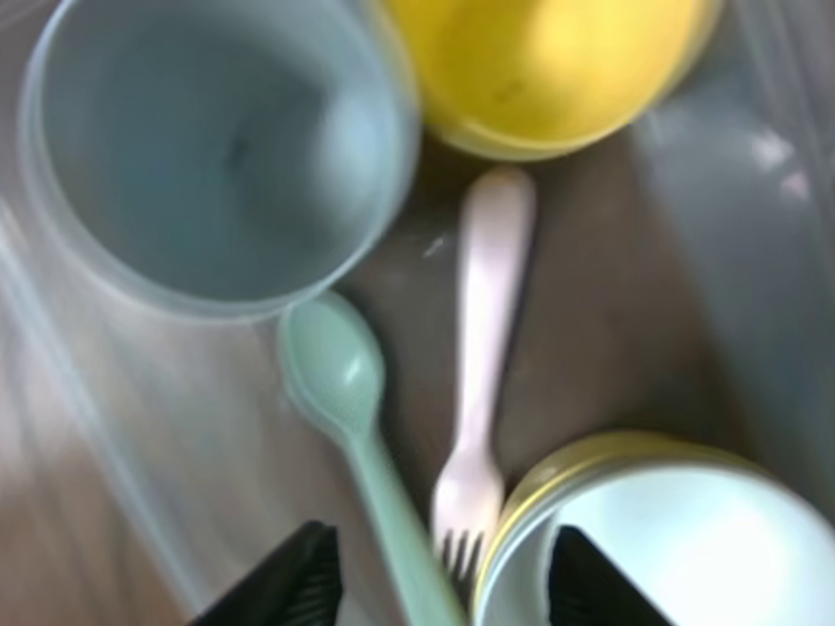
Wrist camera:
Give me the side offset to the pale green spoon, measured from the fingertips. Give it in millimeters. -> 43 mm left
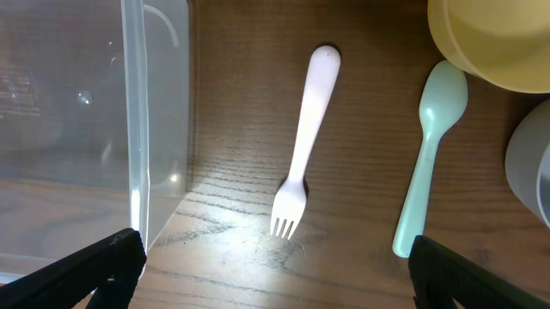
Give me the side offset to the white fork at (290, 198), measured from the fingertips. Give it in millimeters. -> 14 mm right
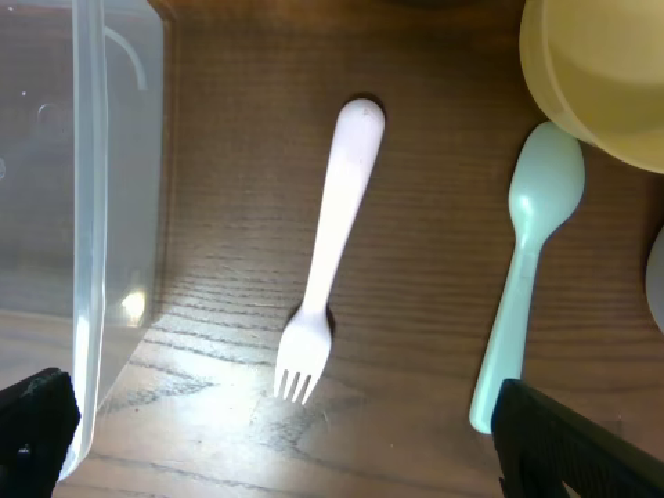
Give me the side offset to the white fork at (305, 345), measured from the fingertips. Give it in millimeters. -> 13 mm right
